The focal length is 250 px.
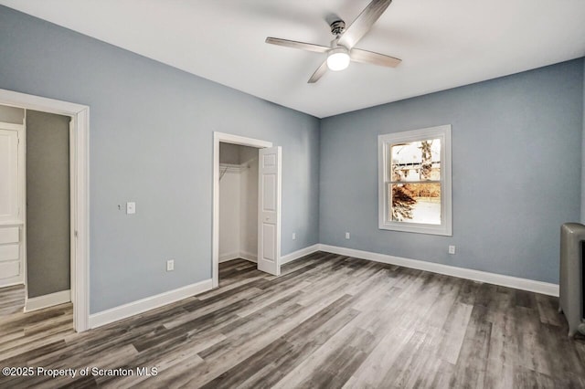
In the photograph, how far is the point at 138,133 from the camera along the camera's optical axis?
9.21ft

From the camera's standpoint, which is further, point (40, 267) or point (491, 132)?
point (491, 132)

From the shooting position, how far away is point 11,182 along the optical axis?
3756 millimetres

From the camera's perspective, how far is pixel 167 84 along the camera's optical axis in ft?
10.0

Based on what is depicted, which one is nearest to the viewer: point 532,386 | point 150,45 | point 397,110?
point 532,386

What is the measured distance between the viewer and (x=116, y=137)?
2.65 meters

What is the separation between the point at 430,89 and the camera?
395cm

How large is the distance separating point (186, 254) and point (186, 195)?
0.76 metres

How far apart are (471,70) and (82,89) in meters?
4.51

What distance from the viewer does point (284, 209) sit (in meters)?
4.73

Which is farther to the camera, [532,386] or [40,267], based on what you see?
[40,267]

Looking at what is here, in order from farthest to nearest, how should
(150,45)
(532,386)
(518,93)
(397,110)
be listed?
1. (397,110)
2. (518,93)
3. (150,45)
4. (532,386)

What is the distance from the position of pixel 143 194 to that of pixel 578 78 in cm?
534

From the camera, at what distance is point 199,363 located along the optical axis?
1975 mm

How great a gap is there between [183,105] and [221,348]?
9.13 feet

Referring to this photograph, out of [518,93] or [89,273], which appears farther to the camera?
[518,93]

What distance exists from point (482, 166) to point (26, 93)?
5300 mm

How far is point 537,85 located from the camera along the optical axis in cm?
325

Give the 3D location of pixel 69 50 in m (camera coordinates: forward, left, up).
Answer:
(2.37, 2.12, 1.36)

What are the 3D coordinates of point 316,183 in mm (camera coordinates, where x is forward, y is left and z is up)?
(5512, -533, 231)

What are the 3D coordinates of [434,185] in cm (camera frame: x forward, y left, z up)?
(414, -235, 14)

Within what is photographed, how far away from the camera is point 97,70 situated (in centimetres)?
253

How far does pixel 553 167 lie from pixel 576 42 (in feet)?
4.61
